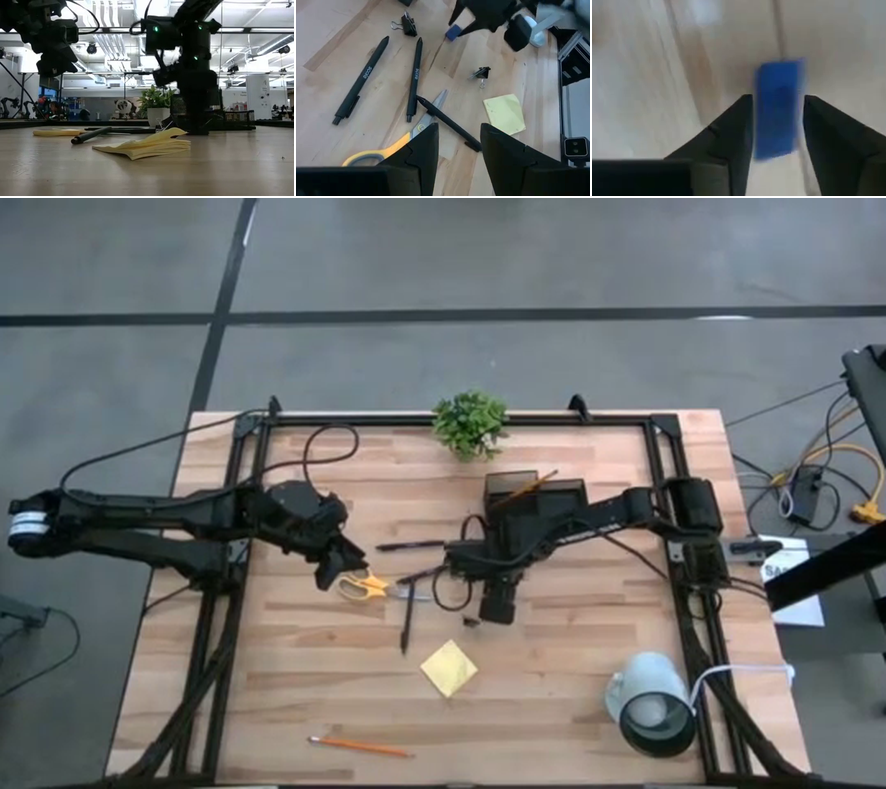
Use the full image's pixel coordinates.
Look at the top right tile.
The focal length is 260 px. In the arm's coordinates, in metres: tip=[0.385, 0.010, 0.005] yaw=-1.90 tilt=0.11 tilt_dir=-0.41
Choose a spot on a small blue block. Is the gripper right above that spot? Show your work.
Small blue block: at (779, 106)
Where the gripper would land: (782, 102)
Error right in the picture ≈ -0.002 m
Error up in the picture ≈ -0.002 m
Picture right, in the arm's axes = (cos(yaw), sin(yaw)) = (cos(-1.90), sin(-1.90)) = (-0.323, -0.946)
Picture up, in the arm's axes = (-sin(yaw), cos(yaw)) = (0.946, -0.323)
Move = error right × picture right + error up × picture up = -0.002 × (-0.323, -0.946) + (-0.002) × (0.946, -0.323) = (-0.001, 0.003) m
Target = tip + move = (0.385, 0.010) + (-0.001, 0.003) = (0.384, 0.013) m
Distance to move = √((-0.001)² + 0.003²) = 0.003 m
Lined up (within 0.02 m)? 0.003 < 0.02, so yes
